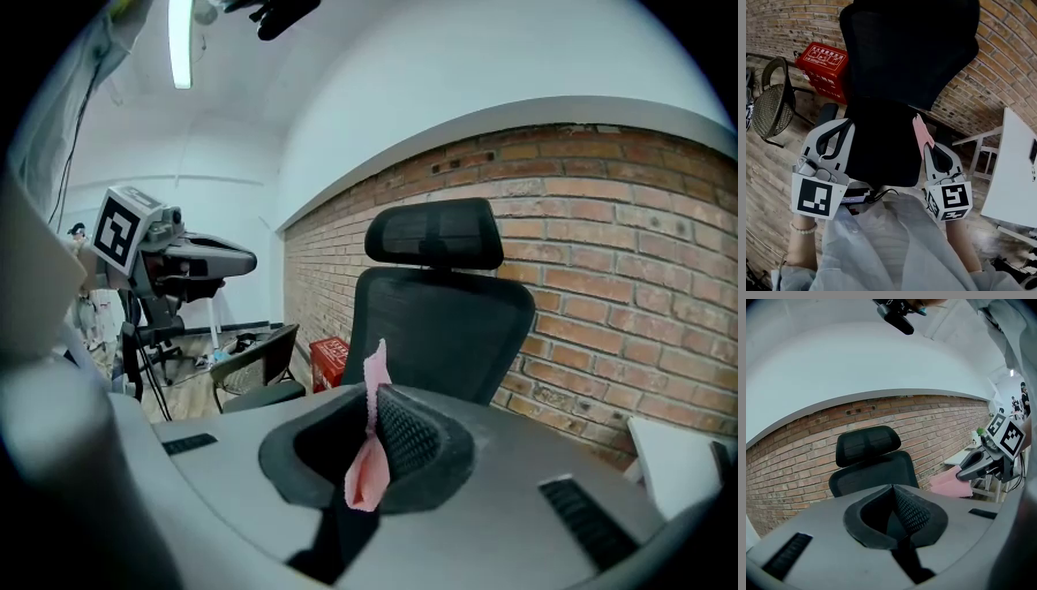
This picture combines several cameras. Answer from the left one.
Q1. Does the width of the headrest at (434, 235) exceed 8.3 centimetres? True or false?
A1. True.

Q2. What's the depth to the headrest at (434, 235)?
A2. About 42.3 centimetres.

